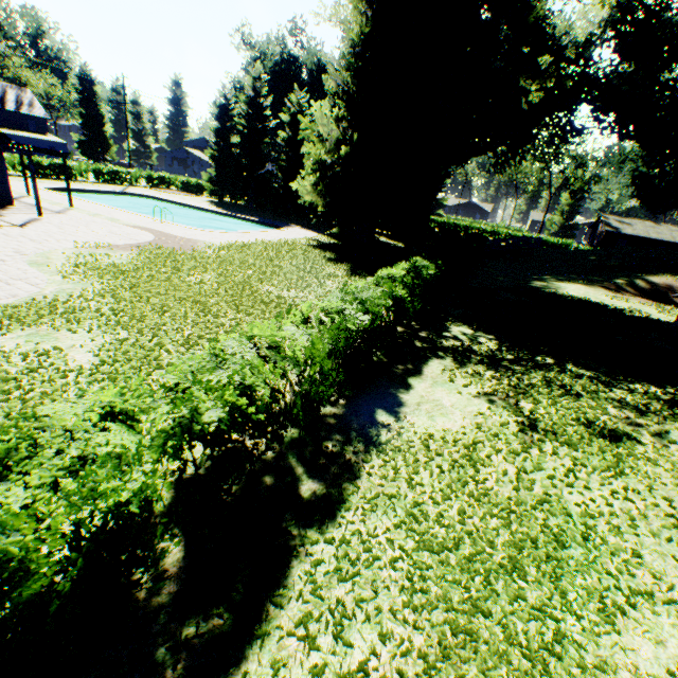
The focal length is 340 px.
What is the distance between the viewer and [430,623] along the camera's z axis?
3.12 meters

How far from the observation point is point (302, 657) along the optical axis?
2869 millimetres

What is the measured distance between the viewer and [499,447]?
5.70 m

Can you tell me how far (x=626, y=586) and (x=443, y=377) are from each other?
4.91 metres

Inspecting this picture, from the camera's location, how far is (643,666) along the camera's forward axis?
2.93m

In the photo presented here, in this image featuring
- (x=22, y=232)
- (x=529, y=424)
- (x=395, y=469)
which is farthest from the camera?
(x=22, y=232)

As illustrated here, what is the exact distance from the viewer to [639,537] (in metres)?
4.14

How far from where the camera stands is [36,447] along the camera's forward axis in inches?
103

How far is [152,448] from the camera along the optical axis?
9.60 feet

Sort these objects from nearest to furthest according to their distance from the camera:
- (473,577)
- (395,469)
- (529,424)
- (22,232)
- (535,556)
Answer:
(473,577), (535,556), (395,469), (529,424), (22,232)

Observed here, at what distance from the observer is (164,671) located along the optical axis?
2713 millimetres

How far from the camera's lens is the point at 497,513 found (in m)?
4.32

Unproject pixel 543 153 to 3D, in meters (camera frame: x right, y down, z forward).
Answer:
(38.78, -35.17, 64.12)

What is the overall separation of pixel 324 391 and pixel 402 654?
365 centimetres

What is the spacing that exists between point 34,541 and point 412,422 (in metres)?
5.29

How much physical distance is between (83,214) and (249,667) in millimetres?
25196

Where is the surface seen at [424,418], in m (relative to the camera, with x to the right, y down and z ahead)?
(1.61, 1.51, 6.40)

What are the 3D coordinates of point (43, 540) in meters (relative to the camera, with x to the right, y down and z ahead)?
(-2.73, 1.87, 3.14)

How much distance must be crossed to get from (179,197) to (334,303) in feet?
132

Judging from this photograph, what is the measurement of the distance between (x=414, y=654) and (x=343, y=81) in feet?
89.6

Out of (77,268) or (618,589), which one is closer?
(618,589)

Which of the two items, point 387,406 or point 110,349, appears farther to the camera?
point 110,349

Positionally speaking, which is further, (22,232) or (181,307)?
(22,232)
